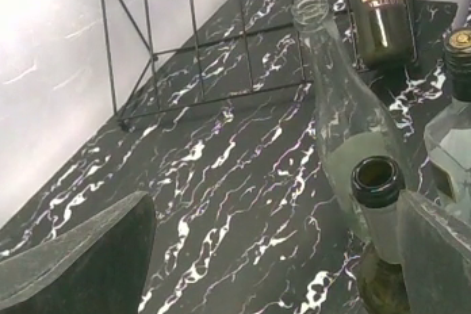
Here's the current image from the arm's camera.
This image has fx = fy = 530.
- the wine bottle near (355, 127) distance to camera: 18.5 inches
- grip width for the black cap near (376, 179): 1.1 inches
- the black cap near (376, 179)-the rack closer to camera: The black cap
